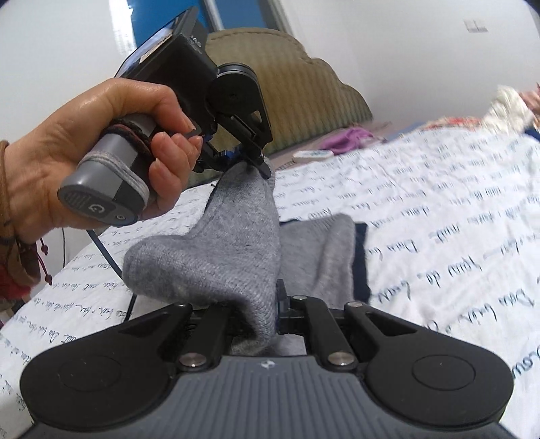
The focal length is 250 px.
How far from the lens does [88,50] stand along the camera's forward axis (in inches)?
29.15

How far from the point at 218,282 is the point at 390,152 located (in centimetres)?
68.8

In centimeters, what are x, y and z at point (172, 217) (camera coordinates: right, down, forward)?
(-26.4, -2.5, 65.8)

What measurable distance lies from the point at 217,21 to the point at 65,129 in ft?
5.03

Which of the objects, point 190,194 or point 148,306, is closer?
point 148,306

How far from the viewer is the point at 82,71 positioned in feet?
2.49

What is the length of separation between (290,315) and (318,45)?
2085 millimetres

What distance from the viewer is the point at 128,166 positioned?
13.1 cm

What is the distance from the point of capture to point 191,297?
99 millimetres

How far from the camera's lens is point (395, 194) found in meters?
0.40

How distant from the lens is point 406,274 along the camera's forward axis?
22.6 centimetres

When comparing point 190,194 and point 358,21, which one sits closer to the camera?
point 190,194

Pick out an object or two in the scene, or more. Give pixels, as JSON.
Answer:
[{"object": "grey knit garment", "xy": [216, 257]}]

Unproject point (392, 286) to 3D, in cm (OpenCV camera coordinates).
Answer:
(12.1, 5.9, 21.9)

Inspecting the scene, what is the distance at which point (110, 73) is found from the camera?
2.797 feet

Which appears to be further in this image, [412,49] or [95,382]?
[412,49]

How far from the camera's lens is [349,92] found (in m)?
1.78

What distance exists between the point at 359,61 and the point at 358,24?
37.8cm
